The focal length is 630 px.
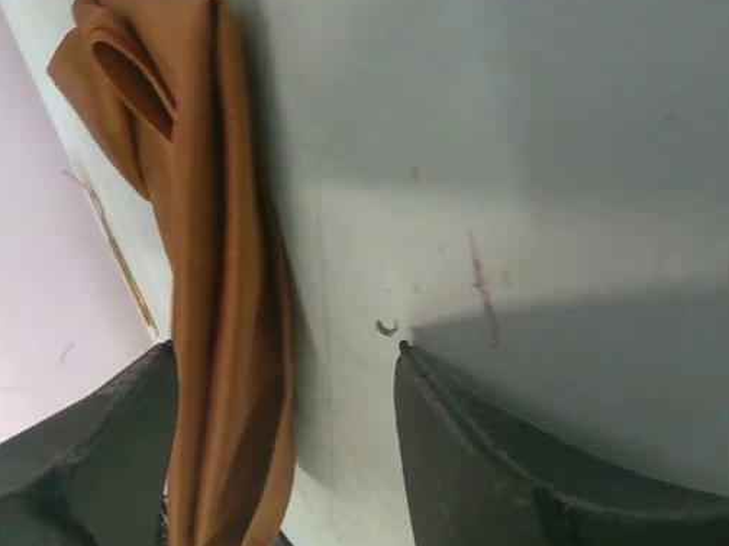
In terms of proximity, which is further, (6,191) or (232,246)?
(6,191)

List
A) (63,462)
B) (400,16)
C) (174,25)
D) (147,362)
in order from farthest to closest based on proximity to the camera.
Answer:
1. (174,25)
2. (147,362)
3. (400,16)
4. (63,462)

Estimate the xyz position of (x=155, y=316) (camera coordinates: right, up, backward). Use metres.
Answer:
(-0.227, -0.047, -0.658)

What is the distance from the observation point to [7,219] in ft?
2.684

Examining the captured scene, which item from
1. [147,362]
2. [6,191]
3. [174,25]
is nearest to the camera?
[147,362]

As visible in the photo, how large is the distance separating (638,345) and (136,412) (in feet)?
0.257

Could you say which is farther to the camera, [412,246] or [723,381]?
[412,246]

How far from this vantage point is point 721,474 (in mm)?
87

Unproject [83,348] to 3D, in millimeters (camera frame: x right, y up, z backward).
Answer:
(-419, -112, -886)

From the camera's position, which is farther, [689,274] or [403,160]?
[403,160]

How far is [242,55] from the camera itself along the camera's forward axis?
0.530ft

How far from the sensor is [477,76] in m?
0.093

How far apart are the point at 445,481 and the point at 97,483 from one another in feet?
0.178

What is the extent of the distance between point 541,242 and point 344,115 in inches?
2.07

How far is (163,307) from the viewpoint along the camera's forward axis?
21.95 inches

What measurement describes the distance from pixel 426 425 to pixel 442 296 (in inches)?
1.04

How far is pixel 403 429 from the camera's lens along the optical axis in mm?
139

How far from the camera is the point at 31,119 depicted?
820mm

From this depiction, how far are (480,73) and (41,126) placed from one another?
88.9 centimetres

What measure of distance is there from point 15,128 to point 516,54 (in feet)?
2.948

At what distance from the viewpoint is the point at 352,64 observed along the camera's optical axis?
0.390 ft

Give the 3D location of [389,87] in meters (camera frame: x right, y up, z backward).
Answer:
(0.004, 0.033, -0.113)

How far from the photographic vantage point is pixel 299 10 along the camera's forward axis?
127 mm
